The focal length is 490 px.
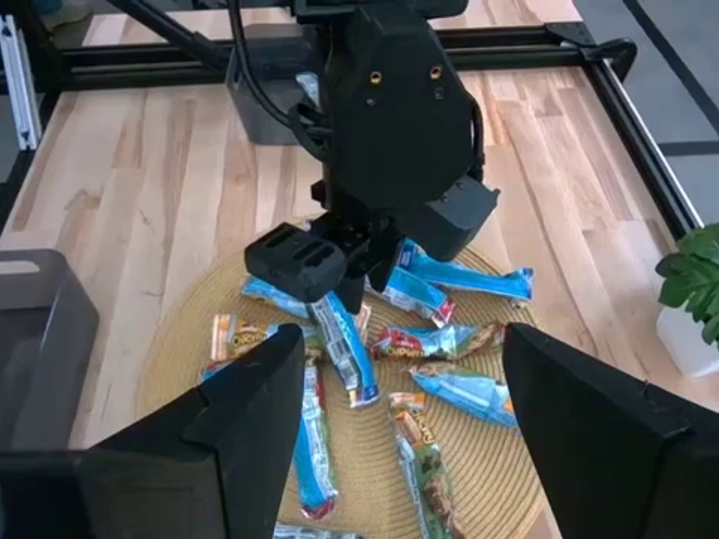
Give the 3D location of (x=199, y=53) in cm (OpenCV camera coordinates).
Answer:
(-20.5, -27.9, 62.6)

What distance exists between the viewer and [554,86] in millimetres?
651

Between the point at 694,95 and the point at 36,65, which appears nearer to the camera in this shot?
the point at 36,65

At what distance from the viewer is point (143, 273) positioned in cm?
49.6

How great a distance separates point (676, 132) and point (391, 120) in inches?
81.27

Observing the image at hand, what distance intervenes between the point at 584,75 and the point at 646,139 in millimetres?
146

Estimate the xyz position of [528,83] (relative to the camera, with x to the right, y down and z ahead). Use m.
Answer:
(0.230, -0.254, 0.656)

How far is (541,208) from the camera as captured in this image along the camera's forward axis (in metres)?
0.54

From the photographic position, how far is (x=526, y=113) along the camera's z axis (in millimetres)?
622

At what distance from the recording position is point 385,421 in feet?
1.33

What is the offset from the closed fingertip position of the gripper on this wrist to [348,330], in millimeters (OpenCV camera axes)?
(-22, 33, 300)

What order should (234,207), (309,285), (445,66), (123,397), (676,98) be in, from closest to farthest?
(445,66)
(309,285)
(123,397)
(234,207)
(676,98)

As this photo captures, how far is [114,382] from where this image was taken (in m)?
0.43

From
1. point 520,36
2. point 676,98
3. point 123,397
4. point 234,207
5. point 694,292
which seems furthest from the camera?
point 676,98

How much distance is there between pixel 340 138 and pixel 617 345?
369mm

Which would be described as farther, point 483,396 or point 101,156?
point 101,156

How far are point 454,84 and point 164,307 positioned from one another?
37.7 centimetres

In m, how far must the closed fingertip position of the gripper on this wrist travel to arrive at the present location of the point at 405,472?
0.31

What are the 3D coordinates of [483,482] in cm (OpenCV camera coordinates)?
(9.7, 16.7, 37.9)

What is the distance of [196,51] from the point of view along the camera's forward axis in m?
0.62

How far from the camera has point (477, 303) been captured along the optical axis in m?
0.47

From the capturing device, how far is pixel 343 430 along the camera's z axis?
403mm

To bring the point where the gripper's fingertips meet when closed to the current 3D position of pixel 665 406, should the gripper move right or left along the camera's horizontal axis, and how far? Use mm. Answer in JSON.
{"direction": "right", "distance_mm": 30}

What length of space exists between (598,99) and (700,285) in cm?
37.6

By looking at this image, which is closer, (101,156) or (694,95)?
(101,156)

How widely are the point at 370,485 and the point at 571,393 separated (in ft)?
1.11

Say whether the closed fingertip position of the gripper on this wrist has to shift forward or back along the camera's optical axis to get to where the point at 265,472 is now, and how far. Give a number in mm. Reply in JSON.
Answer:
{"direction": "back", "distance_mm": 32}
